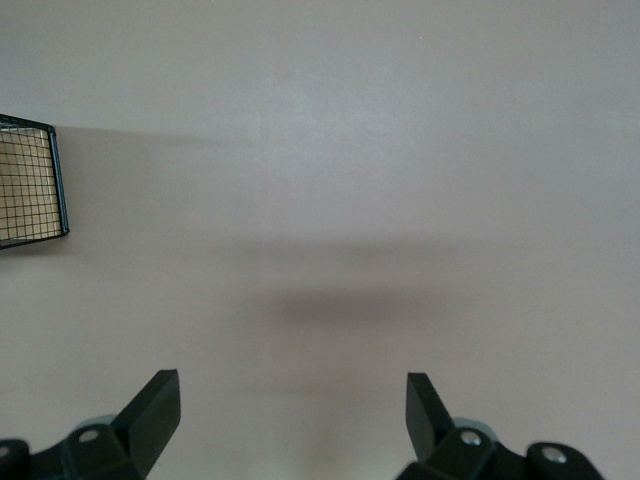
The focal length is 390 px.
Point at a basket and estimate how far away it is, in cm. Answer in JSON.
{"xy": [31, 180], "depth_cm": 50.3}
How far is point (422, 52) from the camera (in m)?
0.524
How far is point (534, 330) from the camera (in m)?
0.584
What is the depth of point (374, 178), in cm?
55.1
